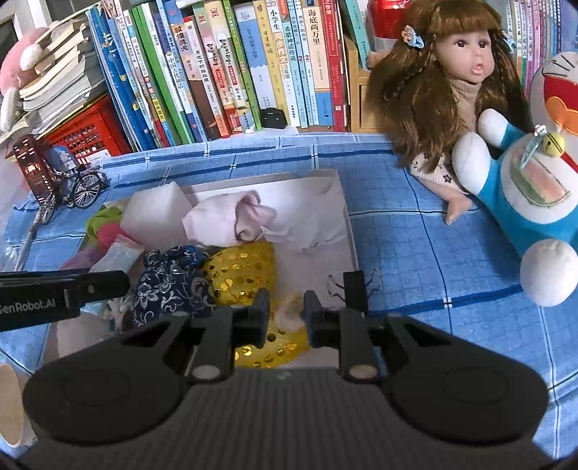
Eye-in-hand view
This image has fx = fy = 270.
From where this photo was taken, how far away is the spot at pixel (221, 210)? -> about 22.5 cm
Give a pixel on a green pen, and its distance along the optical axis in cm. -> no green pen in this image
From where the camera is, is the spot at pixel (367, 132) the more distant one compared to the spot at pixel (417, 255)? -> yep
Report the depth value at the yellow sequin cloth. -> about 20.3 cm
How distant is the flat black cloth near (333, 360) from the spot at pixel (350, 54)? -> no flat black cloth in this image
